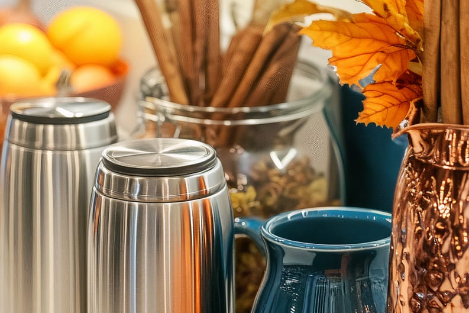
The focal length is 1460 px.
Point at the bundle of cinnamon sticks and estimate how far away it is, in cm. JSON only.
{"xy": [204, 52], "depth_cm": 106.6}
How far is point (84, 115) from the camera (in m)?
0.95
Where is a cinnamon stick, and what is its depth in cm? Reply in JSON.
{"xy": [450, 52], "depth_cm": 75.6}
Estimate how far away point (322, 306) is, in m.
0.86
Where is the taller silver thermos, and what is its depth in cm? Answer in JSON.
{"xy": [159, 288], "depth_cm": 85.2}
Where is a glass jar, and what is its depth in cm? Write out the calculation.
Location: (259, 154)
Edge pixels: (150, 70), (327, 205)
Size in pixels = sqrt((327 - 150)**2 + (205 - 70)**2) = 223 px
Actual size ~ 15.8 cm
Distance from the camera = focal length * actual size / size in pixels = 1460 * 15.8 / 223 = 103.4 cm
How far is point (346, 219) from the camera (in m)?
0.93
